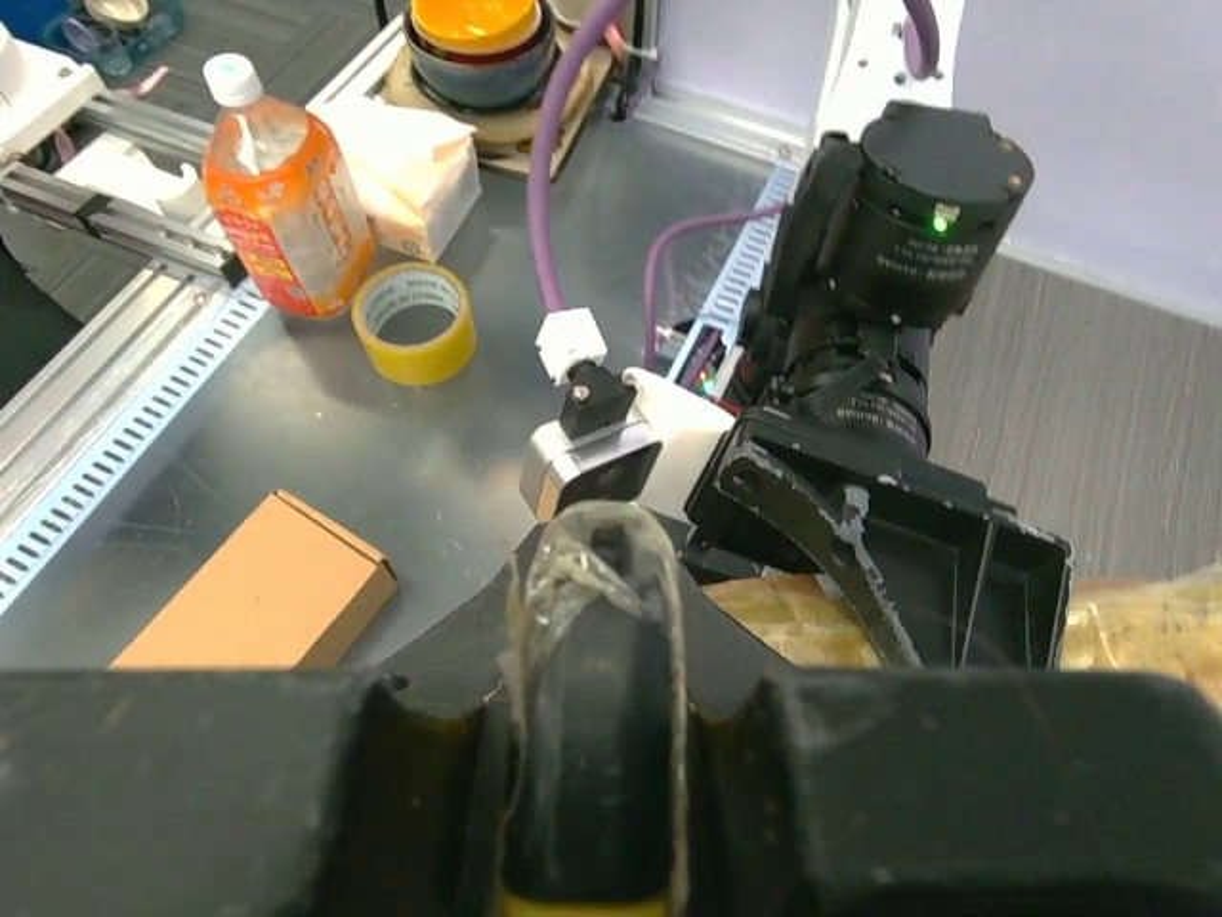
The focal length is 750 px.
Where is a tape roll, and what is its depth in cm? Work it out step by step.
Pixel: (401, 287)
Edges: (402, 264), (426, 385)
Size in the image = √((426 - 402)² + (385 - 264)²) = 123 px
True size ≈ 10.2 cm
Depth = focal length × true size / size in the image = 750 × 10.2 / 123 = 62.2 cm
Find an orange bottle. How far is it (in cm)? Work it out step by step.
Pixel: (277, 182)
Edges: (222, 53), (332, 314)
Size in the image = √((332 - 222)² + (314 - 53)²) = 283 px
True size ≈ 20.0 cm
Depth = focal length × true size / size in the image = 750 × 20.0 / 283 = 53.0 cm
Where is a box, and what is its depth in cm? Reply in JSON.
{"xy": [291, 591], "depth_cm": 47.1}
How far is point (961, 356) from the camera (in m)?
0.631
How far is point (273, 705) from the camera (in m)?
0.032
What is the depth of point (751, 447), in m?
0.210
